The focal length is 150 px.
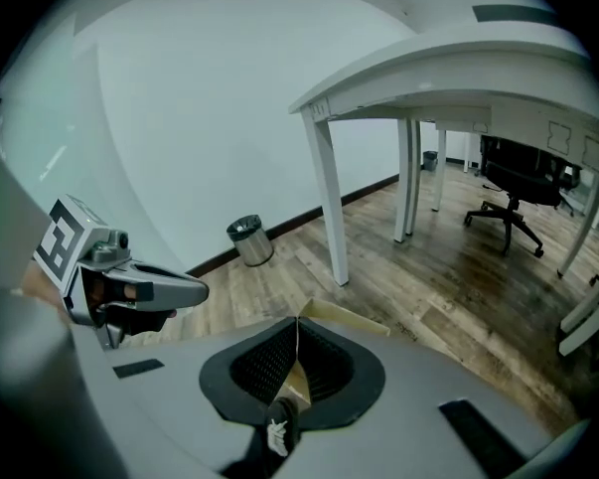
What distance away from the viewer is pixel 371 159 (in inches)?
54.00

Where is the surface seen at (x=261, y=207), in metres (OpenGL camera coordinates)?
(-0.294, 0.251, -1.140)

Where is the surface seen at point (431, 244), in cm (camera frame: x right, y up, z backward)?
(81.3, -3.2, -74.4)

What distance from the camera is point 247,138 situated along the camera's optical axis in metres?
0.89

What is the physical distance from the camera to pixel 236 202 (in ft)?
3.42

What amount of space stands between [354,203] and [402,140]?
0.92m

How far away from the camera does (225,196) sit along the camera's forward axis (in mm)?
993

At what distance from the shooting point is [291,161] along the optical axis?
108.1cm

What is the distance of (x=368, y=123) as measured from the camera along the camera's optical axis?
46.34 inches

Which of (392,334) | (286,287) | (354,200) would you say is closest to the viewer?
(392,334)

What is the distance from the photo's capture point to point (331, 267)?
0.84 meters

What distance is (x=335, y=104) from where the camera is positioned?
258mm

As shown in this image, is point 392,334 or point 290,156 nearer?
point 392,334

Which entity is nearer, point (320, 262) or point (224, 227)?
point (320, 262)

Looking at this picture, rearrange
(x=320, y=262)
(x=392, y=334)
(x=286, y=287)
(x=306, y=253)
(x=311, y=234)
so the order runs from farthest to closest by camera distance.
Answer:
(x=311, y=234)
(x=306, y=253)
(x=320, y=262)
(x=286, y=287)
(x=392, y=334)

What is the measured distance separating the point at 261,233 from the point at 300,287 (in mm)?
453

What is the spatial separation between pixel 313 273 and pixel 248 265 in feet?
1.66

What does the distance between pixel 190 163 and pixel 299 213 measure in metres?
0.91

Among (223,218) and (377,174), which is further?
(377,174)

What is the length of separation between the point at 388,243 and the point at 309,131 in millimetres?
798

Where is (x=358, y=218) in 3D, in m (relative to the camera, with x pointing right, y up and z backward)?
(0.490, 0.180, -1.201)

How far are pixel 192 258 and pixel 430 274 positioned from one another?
1583 millimetres

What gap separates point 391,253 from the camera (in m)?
0.79
